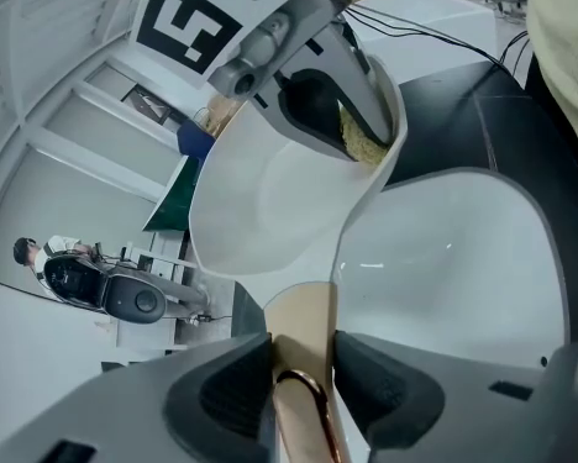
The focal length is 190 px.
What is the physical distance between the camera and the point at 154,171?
7.903 ft

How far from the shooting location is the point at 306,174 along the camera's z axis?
25.3 cm

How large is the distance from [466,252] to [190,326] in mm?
2370

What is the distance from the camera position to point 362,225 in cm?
20.2

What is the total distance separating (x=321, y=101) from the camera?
149 millimetres

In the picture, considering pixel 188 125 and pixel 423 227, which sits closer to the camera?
pixel 423 227

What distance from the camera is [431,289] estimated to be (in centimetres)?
14.3

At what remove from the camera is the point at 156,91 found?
2.604 meters

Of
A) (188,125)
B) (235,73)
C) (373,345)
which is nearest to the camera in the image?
(373,345)

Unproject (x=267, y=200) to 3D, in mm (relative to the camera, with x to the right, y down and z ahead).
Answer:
(-35, -50, 298)

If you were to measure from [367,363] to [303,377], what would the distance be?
3.3 centimetres

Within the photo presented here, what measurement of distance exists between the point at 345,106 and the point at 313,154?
0.134 metres

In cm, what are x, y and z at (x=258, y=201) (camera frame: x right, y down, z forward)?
(-5.0, -5.0, 30.8)

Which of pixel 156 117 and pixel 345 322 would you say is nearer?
pixel 345 322

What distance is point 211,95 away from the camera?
2.787 meters

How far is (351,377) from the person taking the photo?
0.221 feet

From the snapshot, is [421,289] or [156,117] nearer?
[421,289]

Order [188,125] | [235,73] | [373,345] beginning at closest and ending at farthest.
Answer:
[373,345] < [235,73] < [188,125]

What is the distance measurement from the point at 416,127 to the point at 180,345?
2570 mm

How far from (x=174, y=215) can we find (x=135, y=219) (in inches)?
30.52

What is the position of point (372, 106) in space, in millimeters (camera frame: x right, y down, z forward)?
(57, -88, 111)

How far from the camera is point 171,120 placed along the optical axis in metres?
2.939

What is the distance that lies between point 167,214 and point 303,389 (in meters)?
2.329
